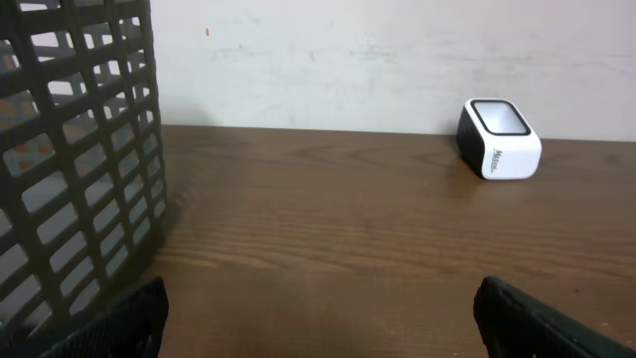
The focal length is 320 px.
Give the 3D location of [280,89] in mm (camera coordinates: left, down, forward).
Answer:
(70, -160, 574)

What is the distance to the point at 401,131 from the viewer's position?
2.010ft

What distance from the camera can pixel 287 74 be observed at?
55.9 cm

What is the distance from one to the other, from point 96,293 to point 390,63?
50.6 cm

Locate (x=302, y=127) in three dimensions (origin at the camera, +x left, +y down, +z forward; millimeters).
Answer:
(33, -98, 610)

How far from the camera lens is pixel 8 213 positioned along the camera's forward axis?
0.512ft

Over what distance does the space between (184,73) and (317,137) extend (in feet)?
0.85

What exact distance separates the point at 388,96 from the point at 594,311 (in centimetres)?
41.4

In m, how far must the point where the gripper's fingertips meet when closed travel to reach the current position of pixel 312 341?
0.19

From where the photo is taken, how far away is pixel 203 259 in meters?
0.33

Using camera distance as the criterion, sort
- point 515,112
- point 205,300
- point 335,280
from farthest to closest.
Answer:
point 515,112 → point 335,280 → point 205,300

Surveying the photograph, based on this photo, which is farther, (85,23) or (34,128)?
(85,23)

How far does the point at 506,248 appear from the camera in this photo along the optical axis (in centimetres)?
35.6

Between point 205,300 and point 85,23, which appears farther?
point 205,300

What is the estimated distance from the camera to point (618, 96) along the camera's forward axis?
0.57 m

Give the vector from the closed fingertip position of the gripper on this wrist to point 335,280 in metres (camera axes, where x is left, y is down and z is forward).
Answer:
(-0.016, 0.064, 0.216)

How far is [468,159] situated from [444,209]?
0.14 metres

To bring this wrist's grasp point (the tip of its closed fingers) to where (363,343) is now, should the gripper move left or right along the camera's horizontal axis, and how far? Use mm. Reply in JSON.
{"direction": "right", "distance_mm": 35}

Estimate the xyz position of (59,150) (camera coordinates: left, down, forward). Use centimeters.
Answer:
(14.7, -1.6, 18.0)

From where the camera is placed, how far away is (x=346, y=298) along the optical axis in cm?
29.3

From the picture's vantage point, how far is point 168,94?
1.912 ft

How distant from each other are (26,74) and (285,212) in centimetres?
27.9

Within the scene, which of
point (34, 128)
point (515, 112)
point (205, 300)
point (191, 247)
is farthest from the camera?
point (515, 112)

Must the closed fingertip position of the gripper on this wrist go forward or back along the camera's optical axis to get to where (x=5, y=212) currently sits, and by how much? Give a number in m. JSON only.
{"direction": "forward", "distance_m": 0.060}

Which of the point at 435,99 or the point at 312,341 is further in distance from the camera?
the point at 435,99

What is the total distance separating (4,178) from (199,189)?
0.28 m

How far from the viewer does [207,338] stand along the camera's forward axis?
0.843ft
